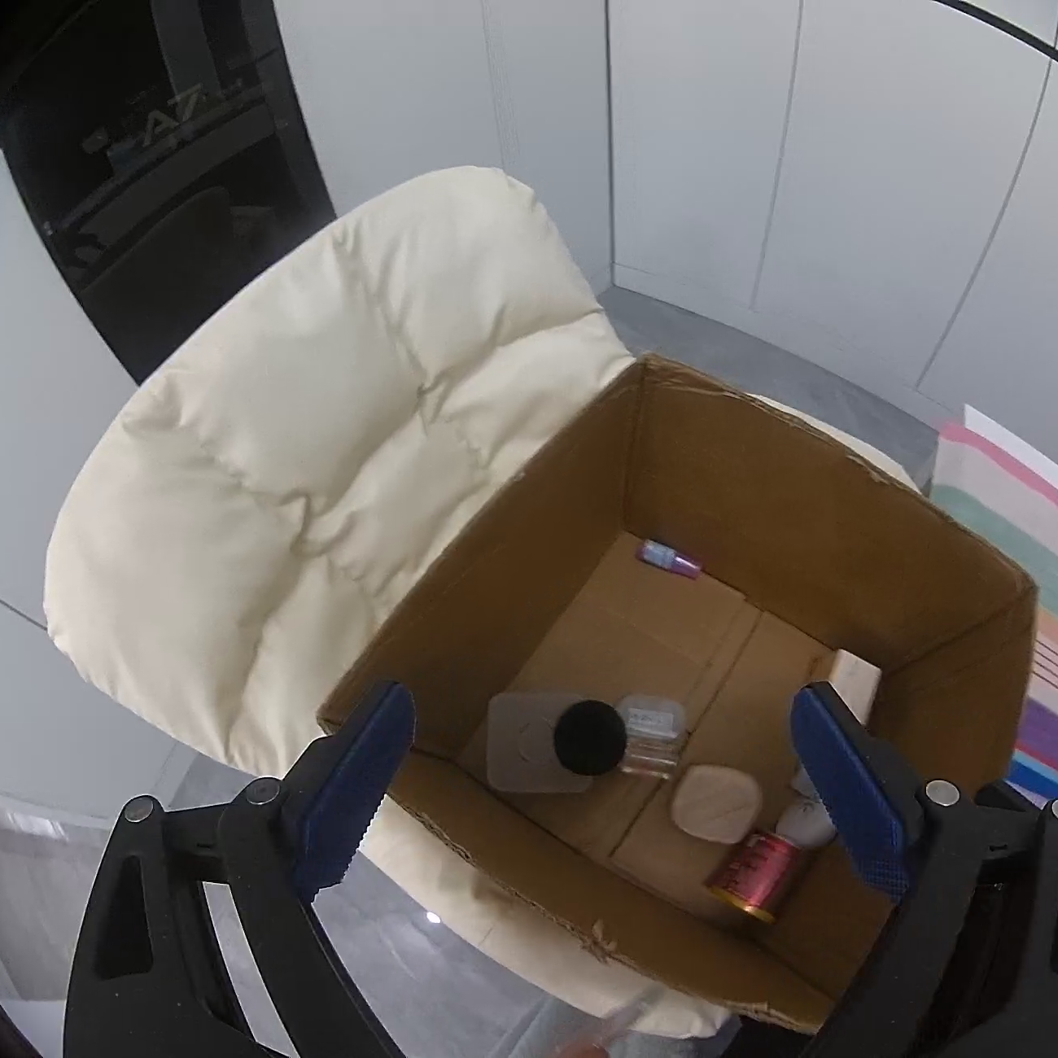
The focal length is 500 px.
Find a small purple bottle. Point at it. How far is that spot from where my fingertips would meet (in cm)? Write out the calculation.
Where the fingertips would meet: pixel (599, 682), depth ≈ 13.1 cm
Small purple bottle: pixel (670, 560), depth ≈ 43.9 cm
Forward = object depth - fingertip depth = 43.9 - 13.1 = 30.8 cm
Right of the fingertips ≈ 6.1 cm
Down from the fingertips ≈ -2.8 cm
Total distance = √(forward² + right² + down²) = √(30.8² + 6.1² + (-2.8)²) = 31.5 cm
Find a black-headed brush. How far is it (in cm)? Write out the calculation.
Position in the image: (592, 737)
Opposite edges: (553, 738), (627, 738)
Size in pixels = 627 - 553 = 74 px
Physical size ≈ 5.4 cm
Distance = focal length · physical size / size in pixels = 500 · 5.4 / 74 = 36.5 cm
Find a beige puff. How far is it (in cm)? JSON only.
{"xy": [719, 802], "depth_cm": 34.4}
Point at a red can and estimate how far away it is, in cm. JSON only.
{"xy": [755, 867], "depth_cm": 29.9}
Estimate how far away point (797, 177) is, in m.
0.780
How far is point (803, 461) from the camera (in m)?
0.282
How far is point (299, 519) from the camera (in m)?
0.314
